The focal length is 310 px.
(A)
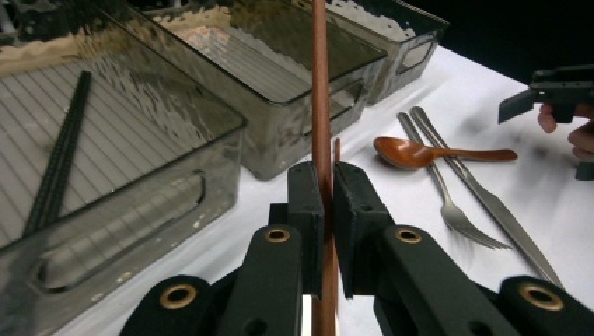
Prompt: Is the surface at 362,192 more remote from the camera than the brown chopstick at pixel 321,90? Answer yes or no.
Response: no

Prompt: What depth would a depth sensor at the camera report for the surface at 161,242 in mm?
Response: about 178 mm

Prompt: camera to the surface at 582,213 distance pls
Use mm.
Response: about 297 mm

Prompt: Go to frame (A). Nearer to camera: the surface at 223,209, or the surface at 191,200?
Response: the surface at 191,200

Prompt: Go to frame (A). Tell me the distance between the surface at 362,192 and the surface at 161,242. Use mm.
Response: about 139 mm

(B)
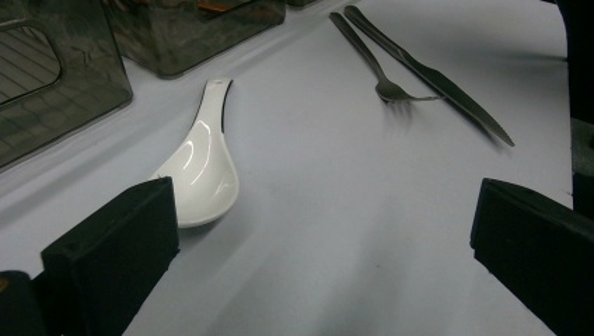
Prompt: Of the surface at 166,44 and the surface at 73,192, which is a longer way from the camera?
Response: the surface at 166,44

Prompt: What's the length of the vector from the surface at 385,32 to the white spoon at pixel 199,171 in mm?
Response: about 252 mm

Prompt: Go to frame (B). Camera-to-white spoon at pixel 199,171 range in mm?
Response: about 153 mm

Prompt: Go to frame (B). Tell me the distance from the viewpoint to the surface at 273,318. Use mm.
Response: about 122 mm

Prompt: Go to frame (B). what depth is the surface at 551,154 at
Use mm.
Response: about 209 mm

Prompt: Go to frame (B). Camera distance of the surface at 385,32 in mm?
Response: about 309 mm

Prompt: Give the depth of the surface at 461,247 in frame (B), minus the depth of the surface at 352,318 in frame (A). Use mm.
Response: -35 mm

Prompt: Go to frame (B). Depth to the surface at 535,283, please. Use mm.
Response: about 68 mm

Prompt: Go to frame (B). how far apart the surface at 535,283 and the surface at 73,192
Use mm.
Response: about 184 mm

